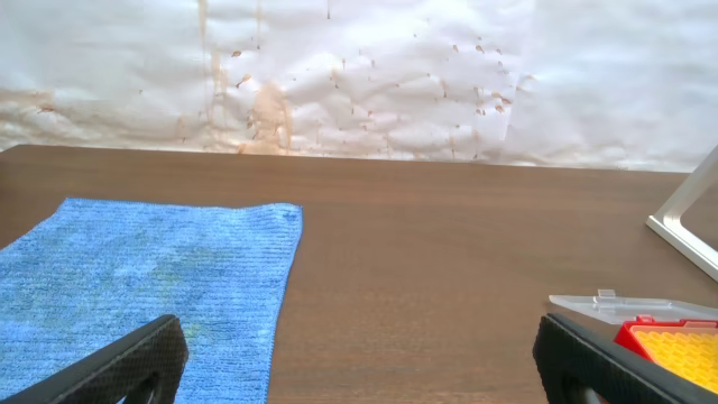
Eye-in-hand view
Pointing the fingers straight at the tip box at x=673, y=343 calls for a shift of 0.230 meters to the right and 0.138 meters down.
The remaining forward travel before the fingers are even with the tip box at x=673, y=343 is 0.137 meters.
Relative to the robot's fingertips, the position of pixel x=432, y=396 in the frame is lower.
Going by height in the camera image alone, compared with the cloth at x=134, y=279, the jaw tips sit lower.
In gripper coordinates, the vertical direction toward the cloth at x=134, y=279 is down.
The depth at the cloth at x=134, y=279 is 0.339 meters.
